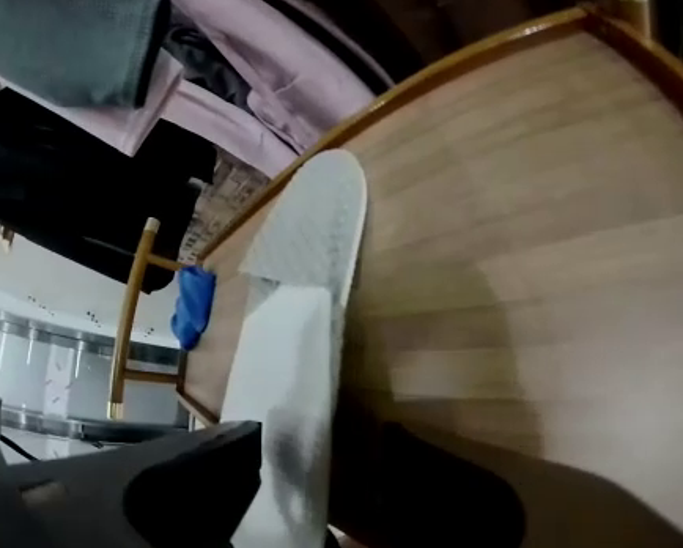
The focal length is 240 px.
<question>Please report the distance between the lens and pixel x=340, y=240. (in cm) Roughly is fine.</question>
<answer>17cm</answer>
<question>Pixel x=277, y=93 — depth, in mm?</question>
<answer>273mm</answer>
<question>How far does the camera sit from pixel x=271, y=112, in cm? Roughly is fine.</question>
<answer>31cm</answer>
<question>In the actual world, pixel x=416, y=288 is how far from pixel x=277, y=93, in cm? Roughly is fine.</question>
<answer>31cm</answer>
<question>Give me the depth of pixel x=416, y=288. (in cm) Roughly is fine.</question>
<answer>12cm</answer>
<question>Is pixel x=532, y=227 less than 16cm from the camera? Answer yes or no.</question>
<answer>yes</answer>
